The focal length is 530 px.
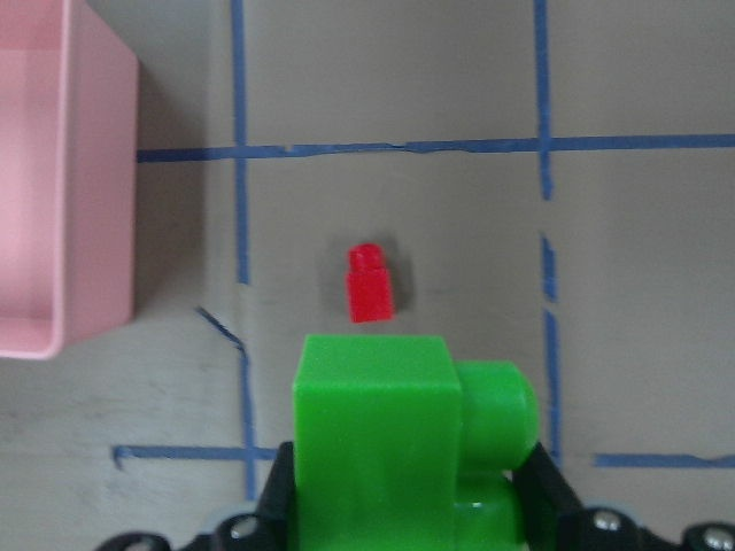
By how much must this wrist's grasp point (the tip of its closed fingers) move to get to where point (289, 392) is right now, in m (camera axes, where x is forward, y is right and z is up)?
(0.264, -0.075, -0.035)

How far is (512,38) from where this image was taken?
1.333 feet

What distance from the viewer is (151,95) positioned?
0.429 meters

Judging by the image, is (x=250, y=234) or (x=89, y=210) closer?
(x=89, y=210)

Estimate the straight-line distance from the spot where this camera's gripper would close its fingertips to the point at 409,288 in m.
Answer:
0.261

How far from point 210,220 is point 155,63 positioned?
0.134 m

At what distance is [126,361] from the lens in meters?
0.435

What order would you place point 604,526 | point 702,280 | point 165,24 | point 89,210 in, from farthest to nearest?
point 165,24, point 702,280, point 89,210, point 604,526

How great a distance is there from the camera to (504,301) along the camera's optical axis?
0.409 meters

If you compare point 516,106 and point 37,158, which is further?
point 37,158

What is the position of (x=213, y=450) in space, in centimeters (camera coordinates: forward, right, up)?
(43.0, -12.6, -14.1)

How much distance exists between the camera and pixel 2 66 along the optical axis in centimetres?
43.7

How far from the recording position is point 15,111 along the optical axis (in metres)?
0.437

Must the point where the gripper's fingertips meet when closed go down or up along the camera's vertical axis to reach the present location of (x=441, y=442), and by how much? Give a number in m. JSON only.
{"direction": "up", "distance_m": 0.020}

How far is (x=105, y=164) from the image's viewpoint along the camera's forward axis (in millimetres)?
376

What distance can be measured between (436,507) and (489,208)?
314mm

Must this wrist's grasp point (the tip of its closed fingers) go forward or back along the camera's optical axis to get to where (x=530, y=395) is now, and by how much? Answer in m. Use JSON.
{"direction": "back", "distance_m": 0.027}

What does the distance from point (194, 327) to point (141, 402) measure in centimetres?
7.6

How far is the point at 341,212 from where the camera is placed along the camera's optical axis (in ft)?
1.374

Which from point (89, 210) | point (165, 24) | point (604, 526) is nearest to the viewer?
point (604, 526)

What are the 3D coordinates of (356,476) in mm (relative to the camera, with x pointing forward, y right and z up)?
(120, -3, -45)

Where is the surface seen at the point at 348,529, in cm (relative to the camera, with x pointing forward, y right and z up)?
(12.4, -0.5, -5.9)

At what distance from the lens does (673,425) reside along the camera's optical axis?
0.399m

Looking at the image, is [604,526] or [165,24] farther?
[165,24]

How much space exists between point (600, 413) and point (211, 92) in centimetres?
39.1

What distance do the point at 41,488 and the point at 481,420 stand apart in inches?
18.01

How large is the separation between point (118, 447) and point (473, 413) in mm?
400
